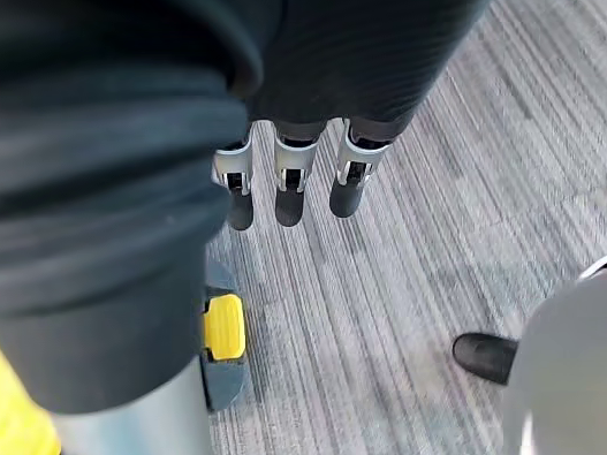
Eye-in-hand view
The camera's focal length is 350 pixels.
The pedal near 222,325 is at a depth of 0.634 meters.
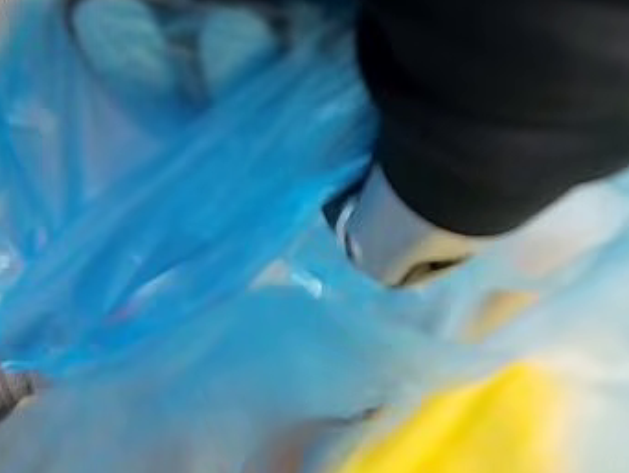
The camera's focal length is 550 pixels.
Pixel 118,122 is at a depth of 0.120 meters.
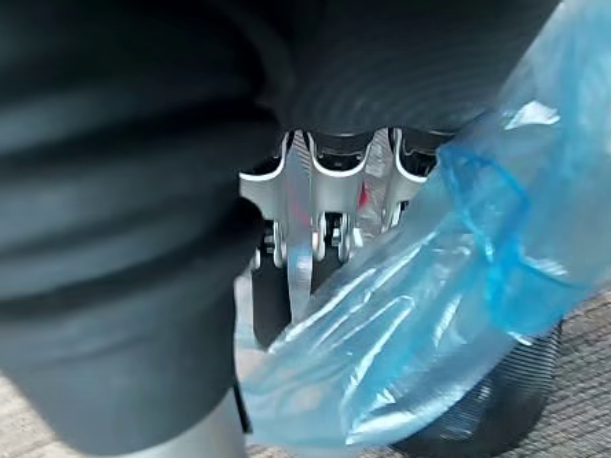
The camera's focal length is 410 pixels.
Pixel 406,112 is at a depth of 0.083 meters.
